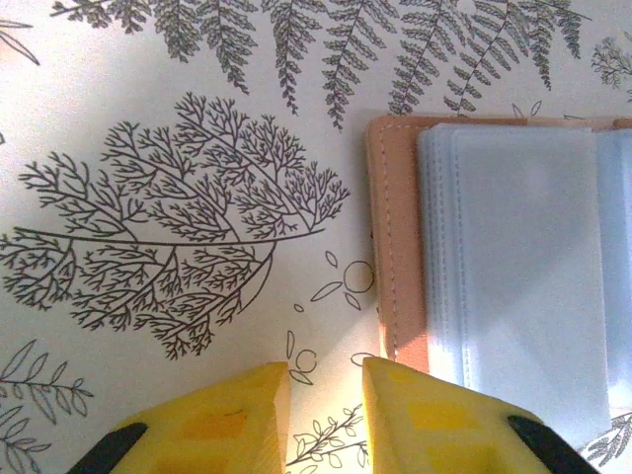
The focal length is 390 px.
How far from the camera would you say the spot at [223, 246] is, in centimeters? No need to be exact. 9 cm
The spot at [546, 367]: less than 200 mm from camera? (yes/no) yes
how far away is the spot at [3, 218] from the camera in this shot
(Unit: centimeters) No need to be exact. 7 cm
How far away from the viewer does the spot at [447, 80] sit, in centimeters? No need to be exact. 11 cm
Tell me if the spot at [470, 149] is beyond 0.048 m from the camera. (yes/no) yes
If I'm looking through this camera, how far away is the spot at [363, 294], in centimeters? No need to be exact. 10 cm
